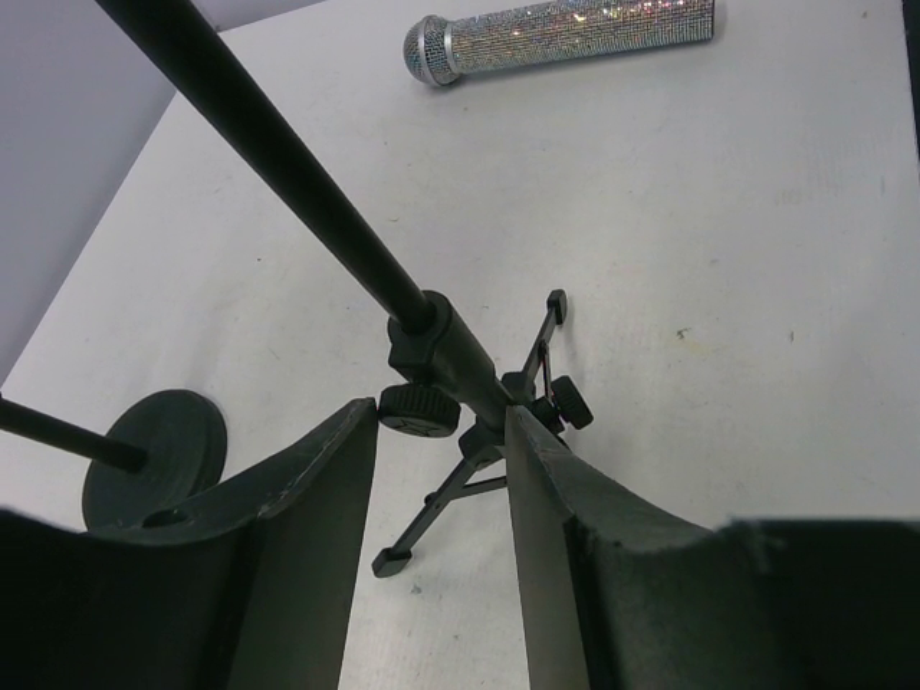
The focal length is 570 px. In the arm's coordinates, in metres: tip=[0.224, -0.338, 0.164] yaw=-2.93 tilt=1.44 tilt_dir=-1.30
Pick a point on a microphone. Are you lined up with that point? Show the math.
Microphone: at (551, 32)
Spot straight below the gripper: (438, 416)
Gap right in the image: about 0.027 m
Gap up in the image: about 0.340 m
Image right, in the arm's axes = (cos(yaw), sin(yaw)) = (cos(-2.93), sin(-2.93)) = (-0.978, -0.210)
Image up, in the arm's axes = (-sin(yaw), cos(yaw)) = (0.210, -0.978)
Move = gap right * image right + gap up * image up = 0.027 * (-0.978, -0.210) + 0.340 * (0.210, -0.978) = (0.045, -0.338) m
Goal = tip + move = (0.224, -0.338) + (0.045, -0.338) = (0.269, -0.676) m
Distance to move = sqrt(0.045^2 + (-0.338)^2) = 0.341 m
Lined up (within 0.02 m)? 0.341 >= 0.02, so no
